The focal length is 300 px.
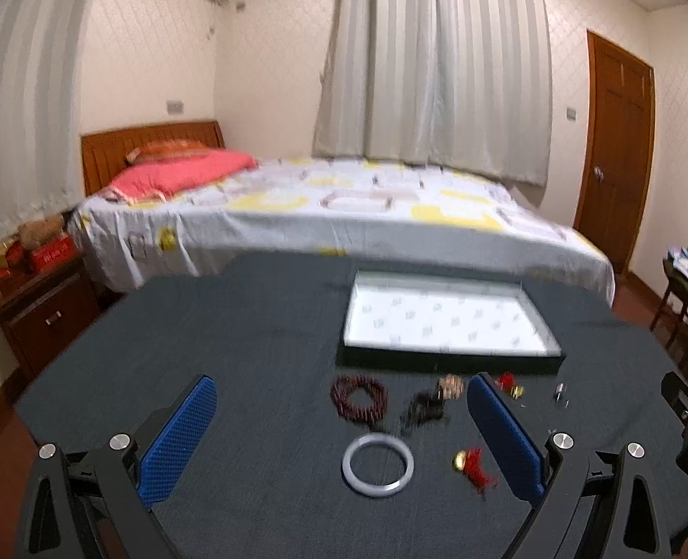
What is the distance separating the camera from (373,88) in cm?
171.3

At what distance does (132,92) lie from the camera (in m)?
1.198

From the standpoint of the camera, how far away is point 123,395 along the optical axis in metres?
0.299

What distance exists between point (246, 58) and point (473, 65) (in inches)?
64.94

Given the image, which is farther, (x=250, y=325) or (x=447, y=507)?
(x=250, y=325)

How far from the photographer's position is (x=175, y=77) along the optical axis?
150.2 cm

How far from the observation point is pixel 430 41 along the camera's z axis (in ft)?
4.845

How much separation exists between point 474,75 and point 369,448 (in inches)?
84.91

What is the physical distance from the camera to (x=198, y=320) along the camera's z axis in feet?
1.499

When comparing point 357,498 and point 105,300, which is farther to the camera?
point 105,300

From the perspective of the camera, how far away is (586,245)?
27.95 inches

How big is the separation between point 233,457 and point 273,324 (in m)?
0.234

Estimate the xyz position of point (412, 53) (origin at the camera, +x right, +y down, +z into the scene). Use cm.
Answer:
(45.8, -151.6, 157.8)

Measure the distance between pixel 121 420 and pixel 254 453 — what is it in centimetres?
18.0

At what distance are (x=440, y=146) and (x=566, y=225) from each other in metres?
1.205

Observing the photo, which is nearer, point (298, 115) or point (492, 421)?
point (492, 421)

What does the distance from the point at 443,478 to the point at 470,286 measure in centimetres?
37.6

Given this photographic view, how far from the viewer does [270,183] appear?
1.240 meters

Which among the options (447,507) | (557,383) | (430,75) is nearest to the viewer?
(447,507)

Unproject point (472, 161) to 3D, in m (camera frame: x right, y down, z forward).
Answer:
(0.856, -0.795, 1.797)

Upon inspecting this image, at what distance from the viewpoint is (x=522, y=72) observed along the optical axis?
1.444m

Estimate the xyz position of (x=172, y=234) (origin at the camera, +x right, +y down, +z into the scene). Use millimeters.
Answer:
(-552, -149, 861)

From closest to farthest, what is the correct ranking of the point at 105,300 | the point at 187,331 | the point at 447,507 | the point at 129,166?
the point at 447,507, the point at 187,331, the point at 105,300, the point at 129,166
